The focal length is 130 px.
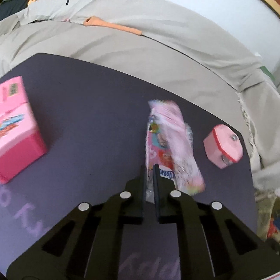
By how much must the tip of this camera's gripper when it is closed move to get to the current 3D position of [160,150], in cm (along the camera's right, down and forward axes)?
(1.3, -2.2, 0.3)

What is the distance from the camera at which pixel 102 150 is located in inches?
5.41

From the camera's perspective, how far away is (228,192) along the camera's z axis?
156mm

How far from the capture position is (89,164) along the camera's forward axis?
0.125m

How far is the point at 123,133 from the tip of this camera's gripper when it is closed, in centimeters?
5.6

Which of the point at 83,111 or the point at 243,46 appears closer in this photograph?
the point at 83,111

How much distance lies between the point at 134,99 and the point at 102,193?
0.470 ft

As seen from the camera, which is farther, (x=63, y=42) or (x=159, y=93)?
(x=63, y=42)

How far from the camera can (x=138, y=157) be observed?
14.6 cm

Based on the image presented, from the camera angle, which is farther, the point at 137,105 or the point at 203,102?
the point at 203,102

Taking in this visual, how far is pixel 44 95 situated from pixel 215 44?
0.808 m

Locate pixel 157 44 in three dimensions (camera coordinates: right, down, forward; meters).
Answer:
(0.076, -0.451, 0.503)

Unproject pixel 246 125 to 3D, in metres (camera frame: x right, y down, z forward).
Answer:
(0.414, -0.056, 0.392)

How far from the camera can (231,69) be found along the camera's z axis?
550 millimetres

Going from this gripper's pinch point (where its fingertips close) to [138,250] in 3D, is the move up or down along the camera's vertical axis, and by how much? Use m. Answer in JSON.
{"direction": "down", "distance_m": 0.069}

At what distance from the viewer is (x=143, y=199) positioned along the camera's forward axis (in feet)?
0.251

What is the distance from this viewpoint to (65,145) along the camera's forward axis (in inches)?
4.97

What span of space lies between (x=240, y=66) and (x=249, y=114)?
1.094ft

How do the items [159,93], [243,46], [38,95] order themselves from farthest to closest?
[243,46] → [159,93] → [38,95]

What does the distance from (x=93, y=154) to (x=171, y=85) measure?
0.955ft

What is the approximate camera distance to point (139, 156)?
147 mm

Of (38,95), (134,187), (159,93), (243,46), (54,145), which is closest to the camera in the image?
(134,187)

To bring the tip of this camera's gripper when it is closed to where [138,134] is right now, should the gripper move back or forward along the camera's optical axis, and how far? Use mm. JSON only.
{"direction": "forward", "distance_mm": 33}

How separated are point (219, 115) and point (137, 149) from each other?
1.030 ft

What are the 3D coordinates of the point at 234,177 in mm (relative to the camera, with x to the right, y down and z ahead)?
(158, 66, 176)

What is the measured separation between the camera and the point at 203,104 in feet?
1.099

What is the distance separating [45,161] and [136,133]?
11.1 centimetres
